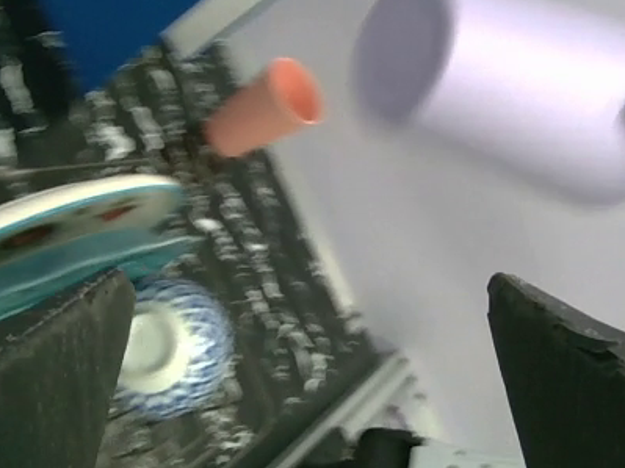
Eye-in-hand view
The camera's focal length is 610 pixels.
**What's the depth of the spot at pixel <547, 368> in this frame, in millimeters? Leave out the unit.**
114

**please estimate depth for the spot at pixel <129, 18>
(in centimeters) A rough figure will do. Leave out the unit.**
57

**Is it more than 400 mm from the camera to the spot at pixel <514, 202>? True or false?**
true

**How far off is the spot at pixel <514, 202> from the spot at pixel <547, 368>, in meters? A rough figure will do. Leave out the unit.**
0.73

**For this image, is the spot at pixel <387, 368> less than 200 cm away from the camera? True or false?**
true

